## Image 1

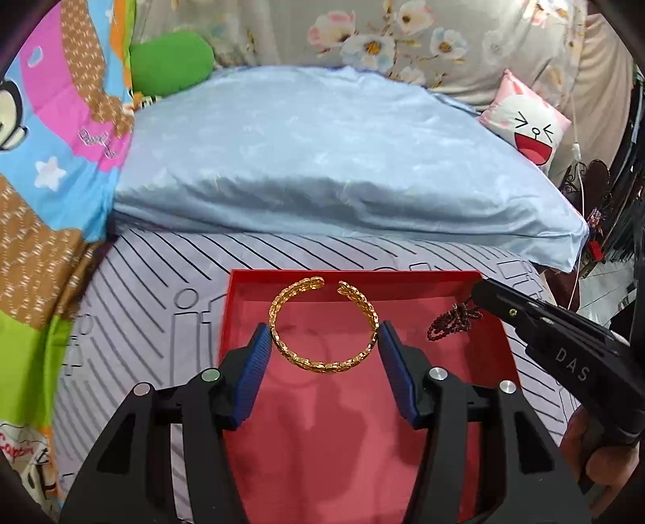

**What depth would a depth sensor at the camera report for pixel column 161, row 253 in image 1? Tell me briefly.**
Looks like 25 centimetres.

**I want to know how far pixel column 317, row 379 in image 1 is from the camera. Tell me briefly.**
Roughly 19 centimetres from the viewpoint.

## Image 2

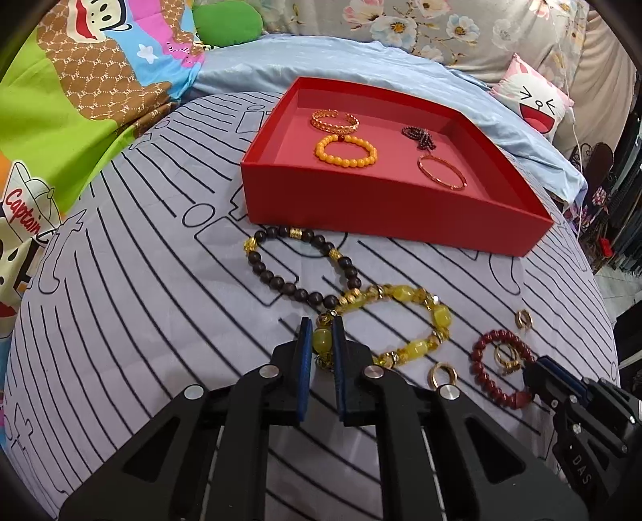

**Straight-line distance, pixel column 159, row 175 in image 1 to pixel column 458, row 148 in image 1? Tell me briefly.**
Just about 61 centimetres.

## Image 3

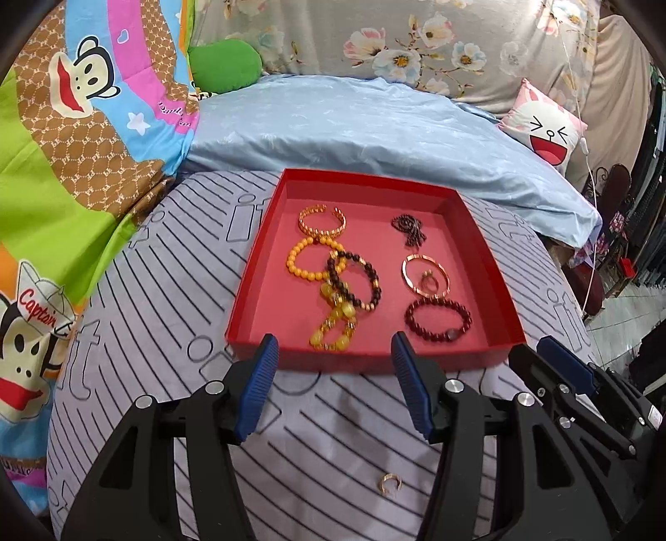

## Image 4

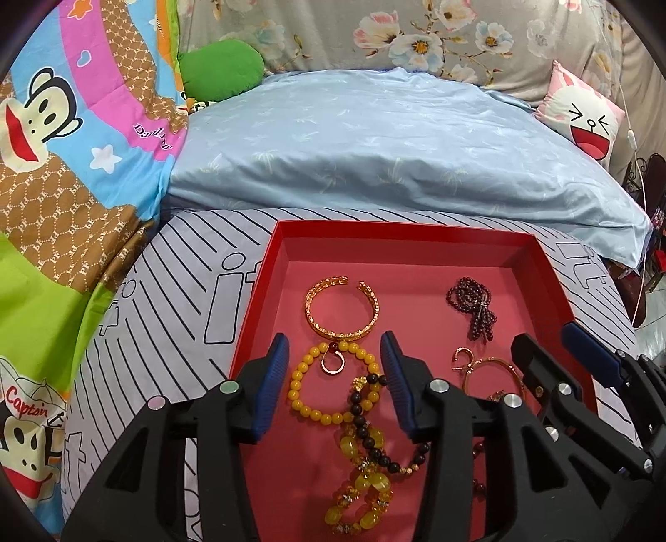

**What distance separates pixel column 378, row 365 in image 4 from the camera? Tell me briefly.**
17 centimetres.

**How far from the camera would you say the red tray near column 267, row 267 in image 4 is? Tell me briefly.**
Roughly 18 centimetres.

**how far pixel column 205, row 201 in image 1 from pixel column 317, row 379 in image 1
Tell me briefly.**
The distance is about 26 centimetres.

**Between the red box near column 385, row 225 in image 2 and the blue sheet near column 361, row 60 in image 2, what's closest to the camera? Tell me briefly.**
The red box is in front.

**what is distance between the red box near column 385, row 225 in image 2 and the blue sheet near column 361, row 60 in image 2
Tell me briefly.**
Estimated: 64 centimetres.

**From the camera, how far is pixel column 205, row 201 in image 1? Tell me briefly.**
30 centimetres from the camera.

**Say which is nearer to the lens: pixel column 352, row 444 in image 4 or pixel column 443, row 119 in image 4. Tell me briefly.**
Going with pixel column 352, row 444 in image 4.

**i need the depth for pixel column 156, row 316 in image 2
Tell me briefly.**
Approximately 12 centimetres.

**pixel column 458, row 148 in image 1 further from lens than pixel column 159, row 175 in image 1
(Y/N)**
Y

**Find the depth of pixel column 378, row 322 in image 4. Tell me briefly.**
Around 20 centimetres.

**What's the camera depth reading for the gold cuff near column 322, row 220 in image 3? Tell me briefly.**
That's 32 centimetres.

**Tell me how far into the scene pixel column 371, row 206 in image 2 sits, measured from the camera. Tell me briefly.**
14 centimetres, roughly.

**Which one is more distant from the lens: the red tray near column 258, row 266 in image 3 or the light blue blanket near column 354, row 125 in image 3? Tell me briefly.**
The light blue blanket sits farther back.

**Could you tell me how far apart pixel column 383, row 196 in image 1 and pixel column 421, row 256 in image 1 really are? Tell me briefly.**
About 10 centimetres apart.

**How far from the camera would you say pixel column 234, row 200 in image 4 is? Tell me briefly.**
Its depth is about 35 centimetres.

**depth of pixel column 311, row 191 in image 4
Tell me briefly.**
Pixel column 311, row 191 in image 4 sits about 35 centimetres away.

